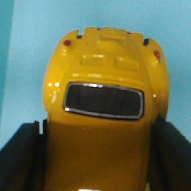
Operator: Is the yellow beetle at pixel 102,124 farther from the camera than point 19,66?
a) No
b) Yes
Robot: a
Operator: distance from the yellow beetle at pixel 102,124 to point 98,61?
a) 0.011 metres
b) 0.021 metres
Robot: b
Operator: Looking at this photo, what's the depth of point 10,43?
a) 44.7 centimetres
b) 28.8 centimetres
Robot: b
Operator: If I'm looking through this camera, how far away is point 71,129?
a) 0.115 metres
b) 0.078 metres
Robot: a
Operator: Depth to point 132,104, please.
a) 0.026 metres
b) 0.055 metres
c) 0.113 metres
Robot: c
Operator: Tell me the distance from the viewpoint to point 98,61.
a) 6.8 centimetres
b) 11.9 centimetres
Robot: b
